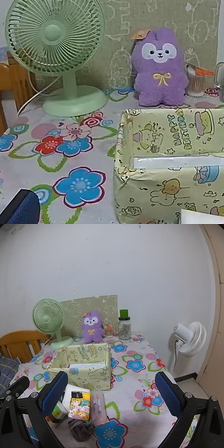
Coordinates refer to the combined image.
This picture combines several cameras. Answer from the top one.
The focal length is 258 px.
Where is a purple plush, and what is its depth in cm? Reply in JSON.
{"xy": [158, 66], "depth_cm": 64.0}
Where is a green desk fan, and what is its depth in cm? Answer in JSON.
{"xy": [57, 43], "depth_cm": 49.2}
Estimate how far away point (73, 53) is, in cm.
51.7
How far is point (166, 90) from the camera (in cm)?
64.1
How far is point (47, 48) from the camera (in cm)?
49.2
